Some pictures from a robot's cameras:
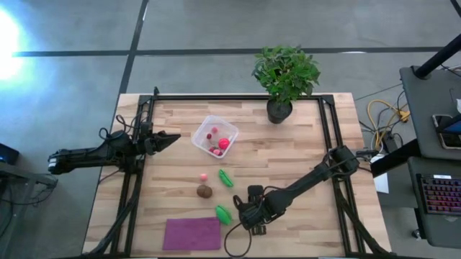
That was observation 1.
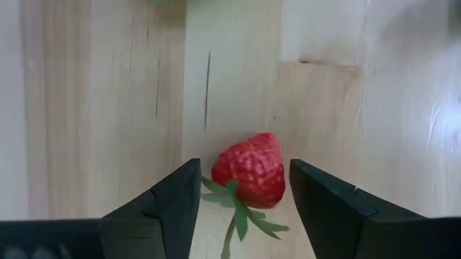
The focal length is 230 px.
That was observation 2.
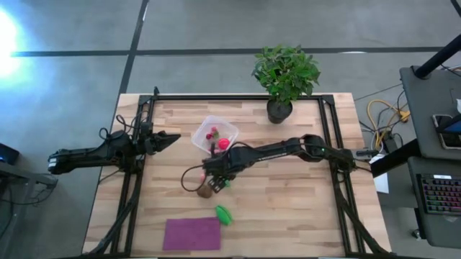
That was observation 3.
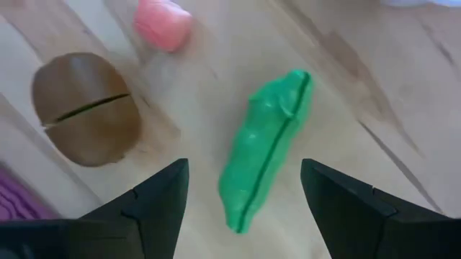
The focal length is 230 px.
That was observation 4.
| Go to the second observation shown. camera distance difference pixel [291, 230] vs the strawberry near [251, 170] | 1 inch |
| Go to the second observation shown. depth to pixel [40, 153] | 4 inches |
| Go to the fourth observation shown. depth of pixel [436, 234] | 2 inches |
